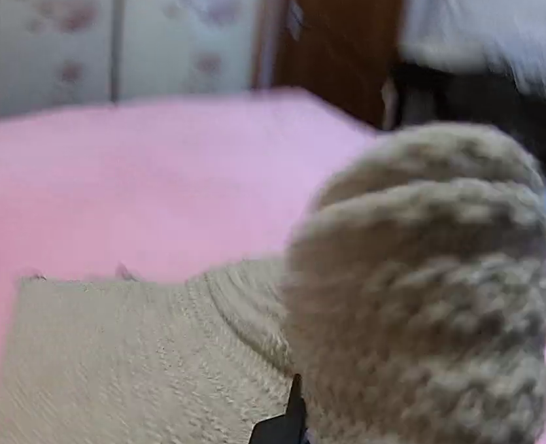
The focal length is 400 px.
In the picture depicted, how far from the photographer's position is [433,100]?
1.835 m

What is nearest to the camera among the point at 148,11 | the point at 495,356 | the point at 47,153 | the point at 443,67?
the point at 495,356

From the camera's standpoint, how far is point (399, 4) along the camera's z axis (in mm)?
2534

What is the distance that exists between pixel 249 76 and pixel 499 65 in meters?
1.199

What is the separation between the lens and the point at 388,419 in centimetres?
6.4

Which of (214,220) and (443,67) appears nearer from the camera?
(214,220)

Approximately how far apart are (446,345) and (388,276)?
1.6 centimetres

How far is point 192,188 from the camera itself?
1.864 feet

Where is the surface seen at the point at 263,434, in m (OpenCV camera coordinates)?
(-0.003, 0.049, 0.084)

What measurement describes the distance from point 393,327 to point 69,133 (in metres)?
1.079

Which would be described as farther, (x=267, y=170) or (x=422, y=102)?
(x=422, y=102)

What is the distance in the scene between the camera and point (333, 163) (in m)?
0.692

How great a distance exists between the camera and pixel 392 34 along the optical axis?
2640mm

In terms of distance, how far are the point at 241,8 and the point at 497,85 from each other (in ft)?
4.123

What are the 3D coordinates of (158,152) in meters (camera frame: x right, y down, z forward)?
(-0.218, -0.135, 0.739)

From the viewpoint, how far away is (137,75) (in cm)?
184.2

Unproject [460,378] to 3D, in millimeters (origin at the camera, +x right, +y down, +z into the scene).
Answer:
(30, 25, 56)

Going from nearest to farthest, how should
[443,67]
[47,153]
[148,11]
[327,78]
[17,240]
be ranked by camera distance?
[17,240]
[47,153]
[443,67]
[148,11]
[327,78]

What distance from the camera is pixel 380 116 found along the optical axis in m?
2.922

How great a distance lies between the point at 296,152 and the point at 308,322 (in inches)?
26.93

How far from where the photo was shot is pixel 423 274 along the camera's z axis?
0.206 ft

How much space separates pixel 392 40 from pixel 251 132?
2301 mm

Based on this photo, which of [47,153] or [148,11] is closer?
[47,153]
